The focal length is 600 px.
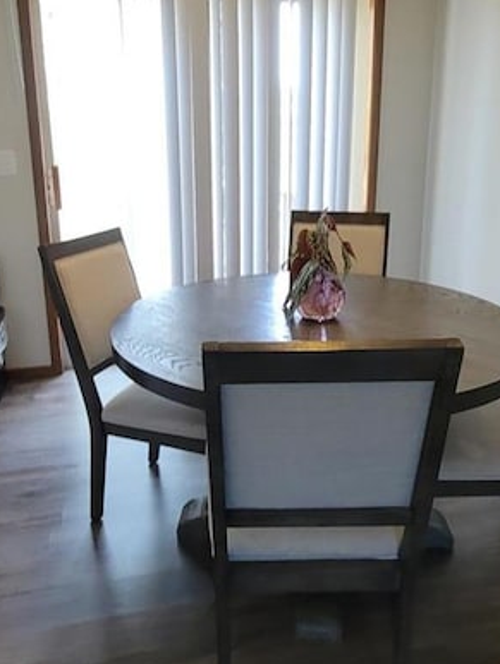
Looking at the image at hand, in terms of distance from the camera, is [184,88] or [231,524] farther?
[184,88]

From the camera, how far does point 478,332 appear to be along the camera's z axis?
1.75 meters

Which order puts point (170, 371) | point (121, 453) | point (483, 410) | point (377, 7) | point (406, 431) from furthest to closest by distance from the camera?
1. point (377, 7)
2. point (121, 453)
3. point (483, 410)
4. point (170, 371)
5. point (406, 431)

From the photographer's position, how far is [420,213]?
3544 millimetres

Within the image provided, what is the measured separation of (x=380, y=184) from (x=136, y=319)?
213cm

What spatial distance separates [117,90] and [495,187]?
6.43 ft

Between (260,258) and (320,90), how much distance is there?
97 cm

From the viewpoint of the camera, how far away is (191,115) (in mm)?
3035

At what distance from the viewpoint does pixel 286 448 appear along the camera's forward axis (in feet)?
3.91

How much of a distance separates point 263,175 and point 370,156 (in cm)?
64

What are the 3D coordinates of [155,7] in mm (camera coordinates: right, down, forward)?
(-476, -1644, 2882)

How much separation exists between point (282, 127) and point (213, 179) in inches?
18.4

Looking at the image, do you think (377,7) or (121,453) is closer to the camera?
(121,453)

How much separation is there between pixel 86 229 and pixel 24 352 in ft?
2.51

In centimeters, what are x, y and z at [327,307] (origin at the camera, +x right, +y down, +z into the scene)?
(23, -8, 181)

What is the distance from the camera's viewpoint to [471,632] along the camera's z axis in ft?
5.59

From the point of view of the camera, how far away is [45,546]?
203cm

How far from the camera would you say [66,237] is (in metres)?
3.24

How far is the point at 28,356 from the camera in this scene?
3.31m

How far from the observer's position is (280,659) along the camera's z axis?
5.31 ft

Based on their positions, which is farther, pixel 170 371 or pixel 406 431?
pixel 170 371

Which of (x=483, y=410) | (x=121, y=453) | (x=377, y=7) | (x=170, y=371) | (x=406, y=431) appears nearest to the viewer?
(x=406, y=431)

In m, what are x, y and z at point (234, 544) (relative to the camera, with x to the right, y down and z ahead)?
(-0.03, 0.46, 1.33)
